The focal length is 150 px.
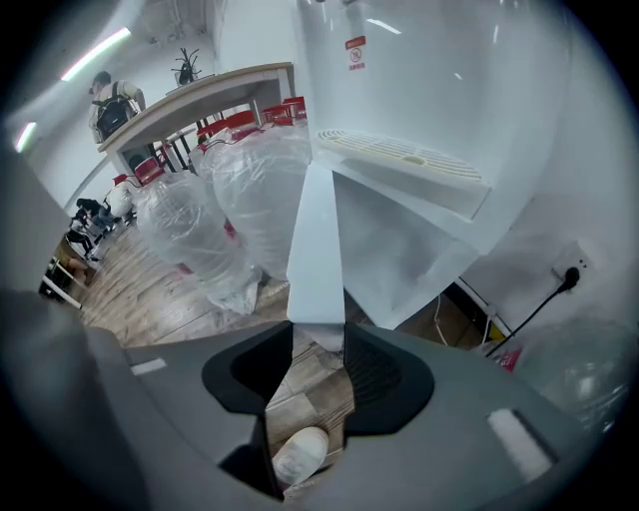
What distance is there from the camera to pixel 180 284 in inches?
23.75

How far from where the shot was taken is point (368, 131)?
0.484ft

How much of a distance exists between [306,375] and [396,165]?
51.5 centimetres

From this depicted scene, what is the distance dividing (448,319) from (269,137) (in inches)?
28.59

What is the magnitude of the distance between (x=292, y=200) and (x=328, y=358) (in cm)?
45.0

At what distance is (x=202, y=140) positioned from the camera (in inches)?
10.46

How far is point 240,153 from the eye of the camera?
0.25 metres

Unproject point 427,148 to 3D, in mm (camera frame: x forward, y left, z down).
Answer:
(102, -97, -92)

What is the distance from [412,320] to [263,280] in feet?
1.80

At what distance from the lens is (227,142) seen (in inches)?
9.75

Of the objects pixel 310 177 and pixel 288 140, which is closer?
pixel 310 177

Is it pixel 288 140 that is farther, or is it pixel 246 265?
pixel 246 265

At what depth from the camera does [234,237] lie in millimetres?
431

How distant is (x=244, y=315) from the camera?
48.3 centimetres

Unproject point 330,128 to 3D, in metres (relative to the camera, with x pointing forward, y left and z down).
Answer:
(0.186, -0.017, -0.182)

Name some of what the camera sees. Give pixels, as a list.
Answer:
- hollow cabinet [399,250]
- wall socket [582,261]

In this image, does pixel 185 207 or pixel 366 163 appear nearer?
pixel 366 163

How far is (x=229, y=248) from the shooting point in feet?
1.42
